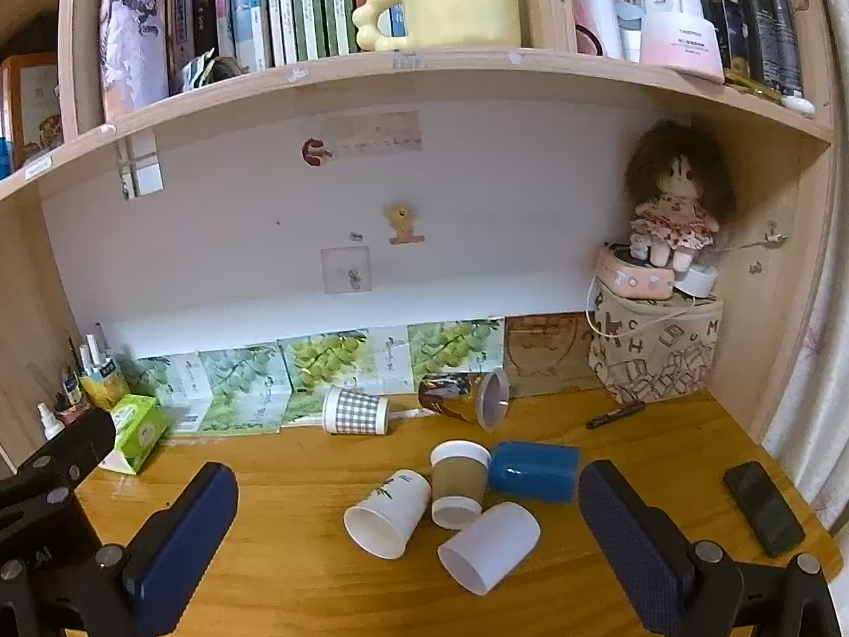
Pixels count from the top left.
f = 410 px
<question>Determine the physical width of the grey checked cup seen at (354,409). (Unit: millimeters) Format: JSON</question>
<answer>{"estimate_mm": 66}</answer>
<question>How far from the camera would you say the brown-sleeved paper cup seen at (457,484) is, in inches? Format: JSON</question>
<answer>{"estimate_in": 17.0}</answer>
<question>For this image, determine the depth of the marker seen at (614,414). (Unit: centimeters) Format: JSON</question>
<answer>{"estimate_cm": 56.6}</answer>
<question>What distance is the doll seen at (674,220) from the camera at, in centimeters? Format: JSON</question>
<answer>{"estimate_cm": 48.8}</answer>
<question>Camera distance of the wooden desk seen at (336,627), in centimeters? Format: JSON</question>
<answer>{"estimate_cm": 33.7}</answer>
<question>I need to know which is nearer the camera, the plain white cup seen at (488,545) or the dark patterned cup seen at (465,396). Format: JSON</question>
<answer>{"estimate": "plain white cup"}</answer>
